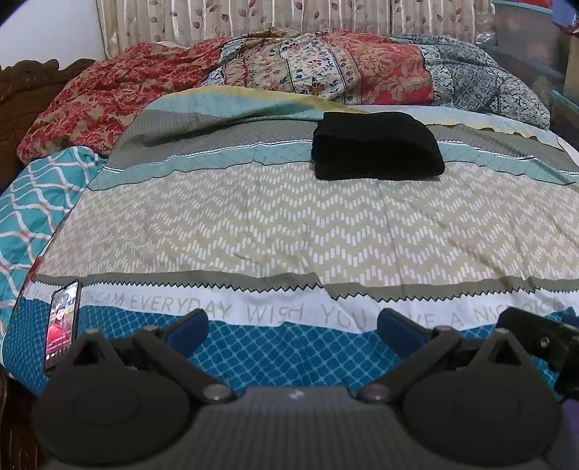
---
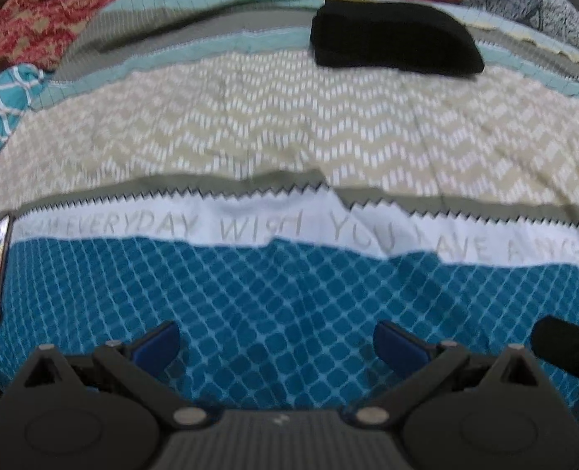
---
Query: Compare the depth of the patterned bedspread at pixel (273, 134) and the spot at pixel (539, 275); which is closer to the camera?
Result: The spot at pixel (539, 275).
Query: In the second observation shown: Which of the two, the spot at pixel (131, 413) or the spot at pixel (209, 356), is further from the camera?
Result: The spot at pixel (209, 356).
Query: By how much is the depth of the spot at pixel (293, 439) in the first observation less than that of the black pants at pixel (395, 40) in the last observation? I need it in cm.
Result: 25.6 cm.
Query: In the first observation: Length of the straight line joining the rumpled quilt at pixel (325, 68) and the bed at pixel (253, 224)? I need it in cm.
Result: 48.4 cm.
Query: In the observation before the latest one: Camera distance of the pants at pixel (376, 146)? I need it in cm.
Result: 38.5 cm.
